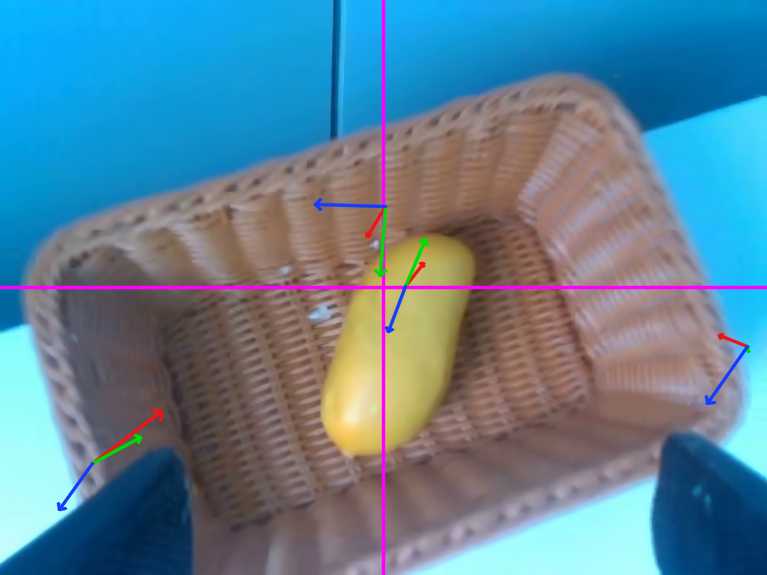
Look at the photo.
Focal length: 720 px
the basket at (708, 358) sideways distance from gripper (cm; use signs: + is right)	14
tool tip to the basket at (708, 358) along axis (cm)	19
